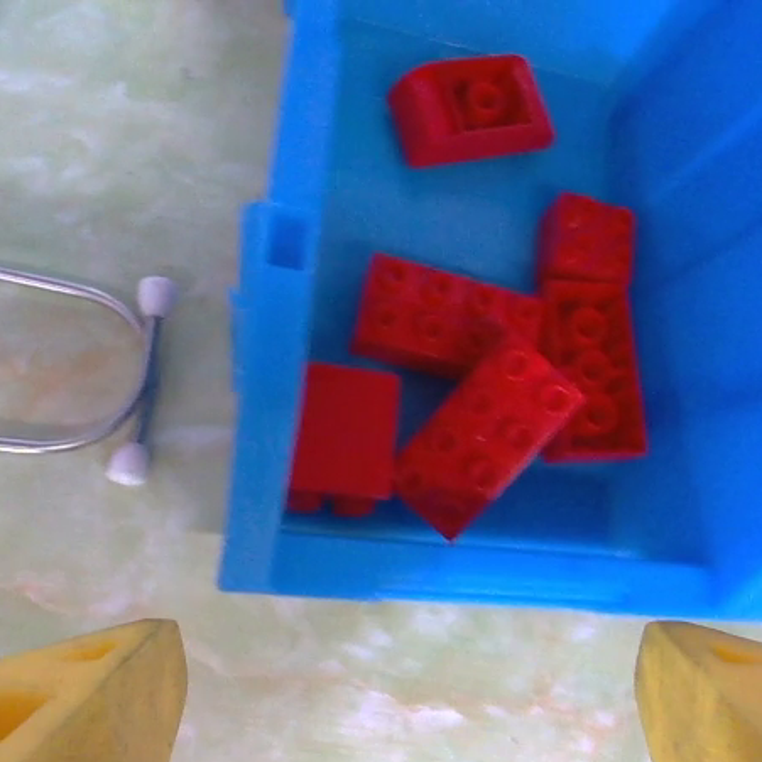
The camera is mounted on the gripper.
[request] If the gripper had to move its fingertip point to the red legos, what x, y, z displacement in millimetres along the camera axes (x right, y down, z forward) would that be?
[reply] 26, -27, 110
